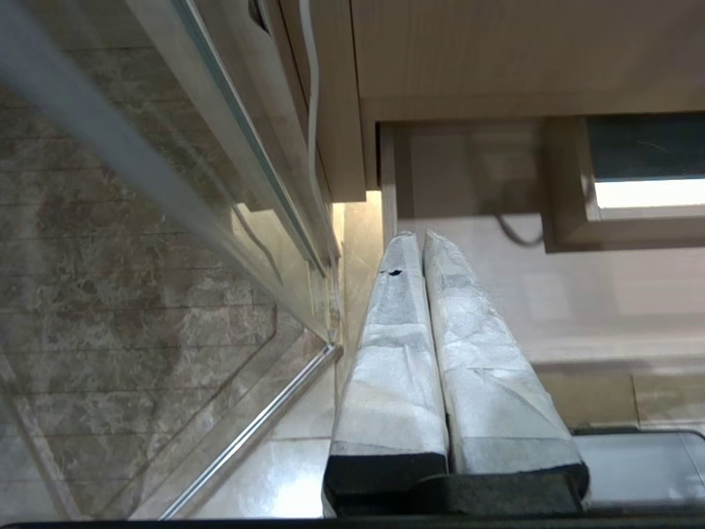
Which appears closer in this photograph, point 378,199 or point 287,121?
point 287,121

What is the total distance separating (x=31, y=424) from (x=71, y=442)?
0.087 m

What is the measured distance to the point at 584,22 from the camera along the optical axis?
421mm

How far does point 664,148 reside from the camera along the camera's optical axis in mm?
779

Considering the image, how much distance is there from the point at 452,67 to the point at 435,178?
27.4 centimetres

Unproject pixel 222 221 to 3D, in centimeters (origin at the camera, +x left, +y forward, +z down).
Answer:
(8.2, 30.9, -2.7)

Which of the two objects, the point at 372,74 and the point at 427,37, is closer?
the point at 427,37

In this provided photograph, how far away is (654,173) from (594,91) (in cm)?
33.4

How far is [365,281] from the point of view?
3.218 feet

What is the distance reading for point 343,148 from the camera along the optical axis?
637mm

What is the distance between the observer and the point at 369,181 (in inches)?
29.85

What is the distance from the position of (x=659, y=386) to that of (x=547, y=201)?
483 millimetres

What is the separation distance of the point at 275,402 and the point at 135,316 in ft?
1.071

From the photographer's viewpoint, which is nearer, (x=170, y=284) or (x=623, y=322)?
(x=623, y=322)

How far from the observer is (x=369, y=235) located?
1.004 metres

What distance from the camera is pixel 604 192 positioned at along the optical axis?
0.764 m

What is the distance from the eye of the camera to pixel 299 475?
34.53 inches

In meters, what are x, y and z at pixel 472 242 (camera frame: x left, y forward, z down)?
(-0.184, 0.721, -0.032)

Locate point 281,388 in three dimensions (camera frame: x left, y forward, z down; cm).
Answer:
(13.2, 89.7, 23.3)

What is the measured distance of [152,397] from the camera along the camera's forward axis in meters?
0.905

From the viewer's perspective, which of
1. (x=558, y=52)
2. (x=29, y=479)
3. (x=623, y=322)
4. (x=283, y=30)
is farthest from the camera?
(x=29, y=479)

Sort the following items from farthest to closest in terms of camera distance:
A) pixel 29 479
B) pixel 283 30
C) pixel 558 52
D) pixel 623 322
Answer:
pixel 29 479 > pixel 623 322 > pixel 558 52 > pixel 283 30

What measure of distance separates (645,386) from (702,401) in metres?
0.109
